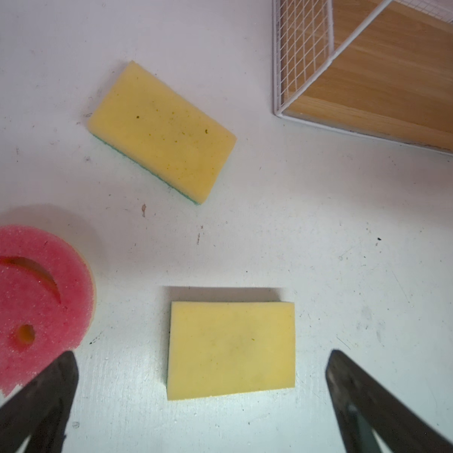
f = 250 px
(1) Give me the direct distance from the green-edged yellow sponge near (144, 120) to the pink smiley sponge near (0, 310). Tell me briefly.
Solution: Roughly 6.5 inches.
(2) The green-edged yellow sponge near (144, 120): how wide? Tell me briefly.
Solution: Approximately 2.8 inches.
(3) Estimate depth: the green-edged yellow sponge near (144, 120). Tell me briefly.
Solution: Somewhere near 8.6 inches.
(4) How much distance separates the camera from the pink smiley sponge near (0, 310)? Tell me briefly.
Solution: Looks like 6.3 inches.
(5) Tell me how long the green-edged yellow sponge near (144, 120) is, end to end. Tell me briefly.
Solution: Estimated 4.5 inches.
